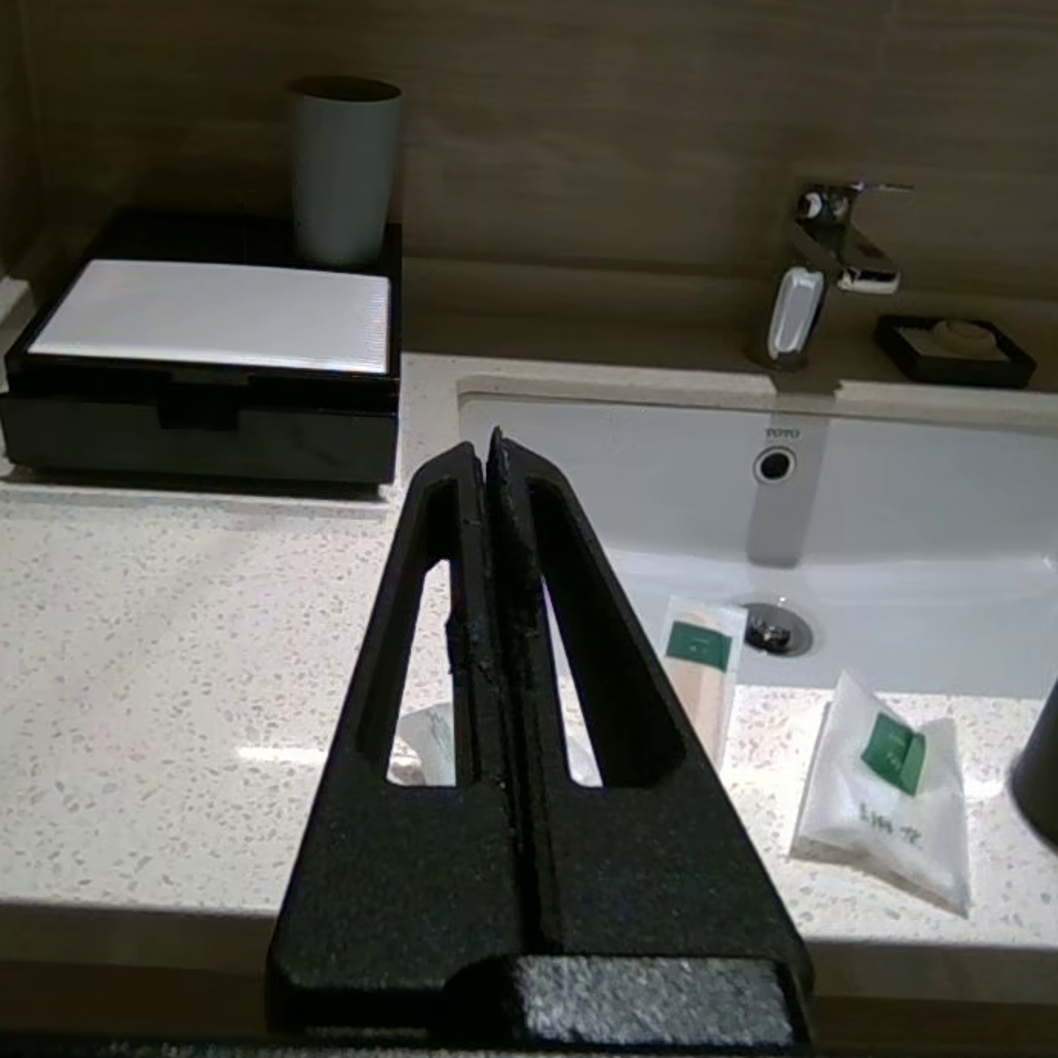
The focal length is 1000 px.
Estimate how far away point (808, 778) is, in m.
0.397
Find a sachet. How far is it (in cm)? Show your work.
Position in the image: (885, 793)
Edges: (809, 760), (965, 815)
Apparent span = sqrt((965 - 809)^2 + (815 - 760)^2) = 165 px
True span ≈ 6.3 cm
Distance = focal length * true span / apparent span = 1000 * 6.3 / 165 = 38.2 cm
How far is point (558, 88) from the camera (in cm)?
70.1
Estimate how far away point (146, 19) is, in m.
0.683
